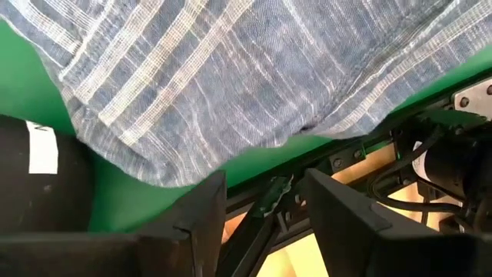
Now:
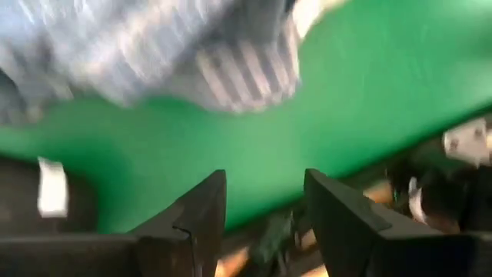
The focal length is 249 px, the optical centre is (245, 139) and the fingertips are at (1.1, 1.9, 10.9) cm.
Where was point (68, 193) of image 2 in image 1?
[58, 150]
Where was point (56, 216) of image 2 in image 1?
[46, 172]
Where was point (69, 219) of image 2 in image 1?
[59, 176]
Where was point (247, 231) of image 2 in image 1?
[250, 192]
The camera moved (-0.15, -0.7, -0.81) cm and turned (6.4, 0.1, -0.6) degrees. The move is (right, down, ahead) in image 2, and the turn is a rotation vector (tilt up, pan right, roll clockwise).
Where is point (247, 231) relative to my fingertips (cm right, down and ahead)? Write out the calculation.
Match in image 1: (250, 192)
Lens distortion: small
Without the rotation = (250, 192) rotated by (-6.4, -0.1, 0.6) degrees = (249, 222)
Shift in y = 222 - 231 = -9 px, too small to triangulate
Depth ~ 21.9 cm
Right of the camera = (x - centre x) * depth / focal length = (247 - 245) * 21.9 / 249 = 0.2 cm
Down from the camera = (y - centre y) * depth / focal length = (231 - 139) * 21.9 / 249 = 8.1 cm
From the fingertips = (right, down, depth) - fingertips = (0.2, 8.1, 21.9) - (1.1, 1.9, 10.9) = (-0.9, 6.2, 11.0) cm
Is that point where the fingertips would close? no
